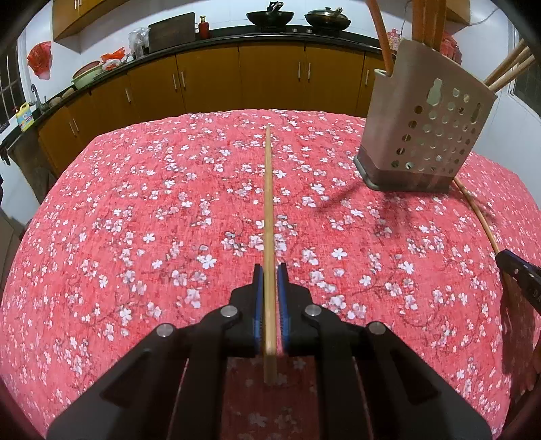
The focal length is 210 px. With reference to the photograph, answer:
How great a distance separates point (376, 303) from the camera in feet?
0.371

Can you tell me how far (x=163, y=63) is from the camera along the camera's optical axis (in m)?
0.851

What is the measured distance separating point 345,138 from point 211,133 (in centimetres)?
17.2

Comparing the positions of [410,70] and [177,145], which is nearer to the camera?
[410,70]

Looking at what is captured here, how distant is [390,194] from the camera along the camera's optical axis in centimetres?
17.7

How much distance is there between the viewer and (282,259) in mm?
136

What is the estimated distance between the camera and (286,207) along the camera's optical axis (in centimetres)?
16.5

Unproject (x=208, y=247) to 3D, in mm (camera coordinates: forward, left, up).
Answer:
(140, 43, -19)

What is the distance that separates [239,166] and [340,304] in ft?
0.502

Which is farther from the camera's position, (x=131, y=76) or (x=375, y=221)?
(x=131, y=76)

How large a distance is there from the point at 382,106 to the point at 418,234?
0.113m

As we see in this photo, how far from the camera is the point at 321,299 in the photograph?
4.64 inches

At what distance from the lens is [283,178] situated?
0.614 ft

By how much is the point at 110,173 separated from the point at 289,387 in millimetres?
290

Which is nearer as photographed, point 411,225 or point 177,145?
point 411,225

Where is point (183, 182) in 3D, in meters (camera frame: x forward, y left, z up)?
(0.186, 0.083, 0.036)

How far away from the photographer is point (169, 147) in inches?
8.98

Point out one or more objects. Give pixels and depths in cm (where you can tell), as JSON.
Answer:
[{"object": "beige perforated utensil holder", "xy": [422, 135], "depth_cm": 13.0}, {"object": "wooden chopstick", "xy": [268, 206]}, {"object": "red floral cloth", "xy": [152, 220], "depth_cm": 15.6}]
